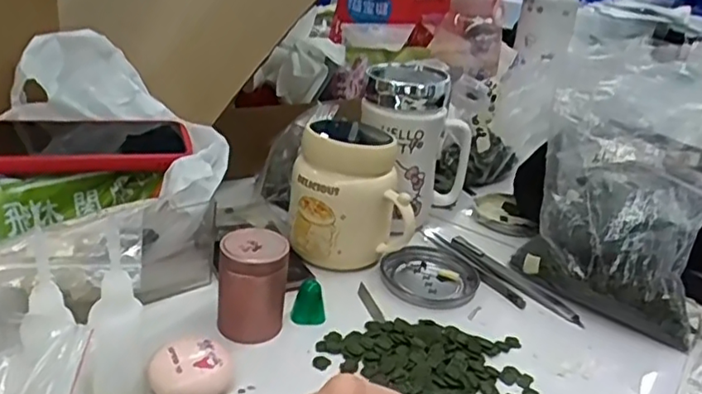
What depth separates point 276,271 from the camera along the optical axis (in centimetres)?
40.5

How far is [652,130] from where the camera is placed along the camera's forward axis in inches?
21.29

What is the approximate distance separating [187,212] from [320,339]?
129 millimetres

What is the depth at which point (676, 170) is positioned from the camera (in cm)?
50.9

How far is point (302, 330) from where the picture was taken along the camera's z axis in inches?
17.22

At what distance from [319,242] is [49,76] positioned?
9.92 inches

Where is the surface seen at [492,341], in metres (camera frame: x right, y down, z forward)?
(0.101, 0.104, 0.448)

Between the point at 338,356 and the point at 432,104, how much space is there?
0.767 ft

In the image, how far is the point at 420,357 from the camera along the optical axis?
415 mm

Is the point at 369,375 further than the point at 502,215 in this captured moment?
No

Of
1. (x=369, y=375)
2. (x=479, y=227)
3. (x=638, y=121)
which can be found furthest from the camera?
(x=479, y=227)

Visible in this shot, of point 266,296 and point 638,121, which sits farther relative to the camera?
point 638,121

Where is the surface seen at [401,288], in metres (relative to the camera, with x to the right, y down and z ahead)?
(0.040, 0.073, 0.497)

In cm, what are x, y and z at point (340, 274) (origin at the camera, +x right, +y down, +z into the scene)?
(-0.8, 6.2, 50.4)

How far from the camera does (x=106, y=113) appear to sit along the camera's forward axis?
52.0 cm

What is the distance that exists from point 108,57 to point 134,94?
1.66 inches

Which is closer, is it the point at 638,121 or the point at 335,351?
the point at 335,351

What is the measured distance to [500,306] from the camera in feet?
1.620

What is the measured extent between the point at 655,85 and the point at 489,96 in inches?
8.19

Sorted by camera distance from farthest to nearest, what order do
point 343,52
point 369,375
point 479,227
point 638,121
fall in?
point 343,52, point 479,227, point 638,121, point 369,375

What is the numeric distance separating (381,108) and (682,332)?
0.948ft

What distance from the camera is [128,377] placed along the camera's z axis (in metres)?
0.354

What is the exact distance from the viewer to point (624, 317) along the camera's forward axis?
476 mm
